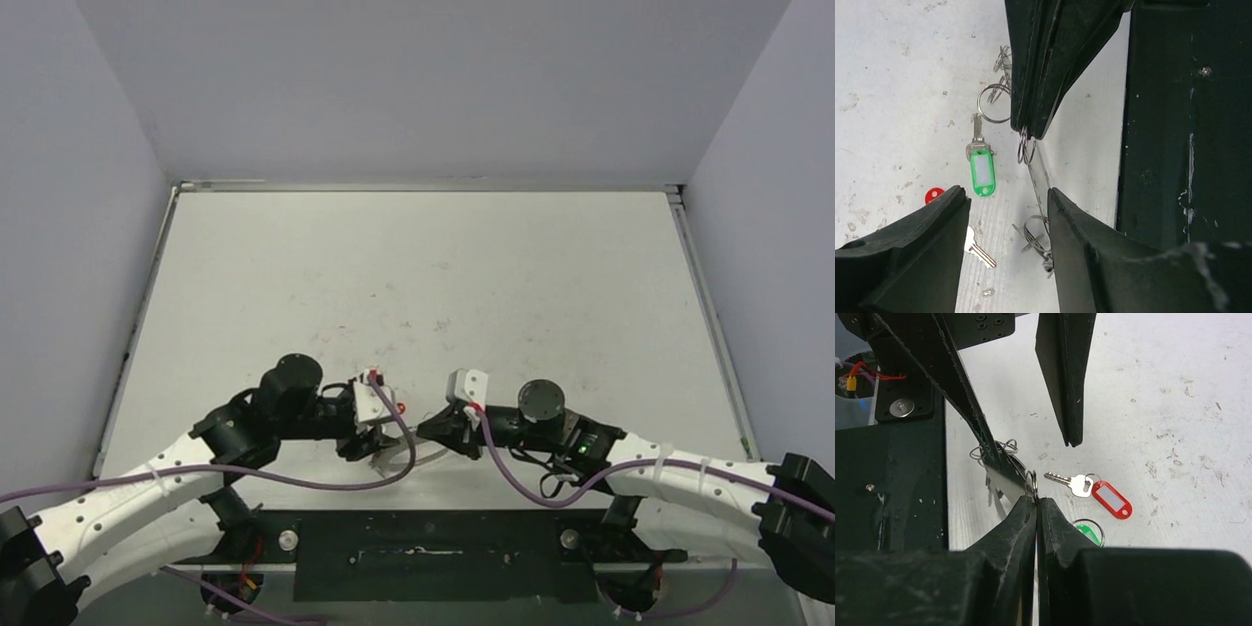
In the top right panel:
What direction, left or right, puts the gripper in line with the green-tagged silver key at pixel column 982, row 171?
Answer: Confirmed: left.
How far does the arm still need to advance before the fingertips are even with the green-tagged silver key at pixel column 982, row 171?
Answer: Roughly 9.0 centimeters ahead of the tips.
